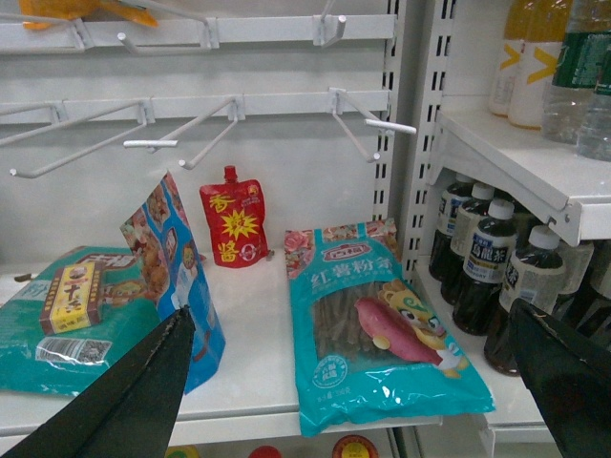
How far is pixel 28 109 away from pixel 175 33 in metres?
0.242

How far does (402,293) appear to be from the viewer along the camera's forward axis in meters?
0.526

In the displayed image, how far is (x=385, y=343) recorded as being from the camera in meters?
0.442

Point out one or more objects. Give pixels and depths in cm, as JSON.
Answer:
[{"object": "teal snack bag", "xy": [382, 329], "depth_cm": 46.0}, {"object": "dark bottles", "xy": [482, 277], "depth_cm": 54.1}]

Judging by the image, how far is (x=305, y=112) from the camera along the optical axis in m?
0.577

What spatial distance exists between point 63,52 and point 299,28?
1.026 ft

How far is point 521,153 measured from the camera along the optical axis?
0.419 meters

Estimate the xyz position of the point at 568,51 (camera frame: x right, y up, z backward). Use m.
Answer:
(0.280, 0.207, -0.419)

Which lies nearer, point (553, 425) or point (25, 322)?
point (553, 425)

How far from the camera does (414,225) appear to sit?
0.726m

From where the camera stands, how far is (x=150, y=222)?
0.364 metres

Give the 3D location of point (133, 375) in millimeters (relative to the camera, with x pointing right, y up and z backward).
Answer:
(-35, -27, -74)

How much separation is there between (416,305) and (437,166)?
9.67 inches

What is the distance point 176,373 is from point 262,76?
1.802ft

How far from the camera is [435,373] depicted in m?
0.414

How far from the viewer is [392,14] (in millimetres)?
519

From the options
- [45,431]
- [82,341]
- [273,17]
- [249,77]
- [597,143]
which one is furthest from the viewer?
[249,77]

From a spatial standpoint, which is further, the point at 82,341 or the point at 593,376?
the point at 82,341
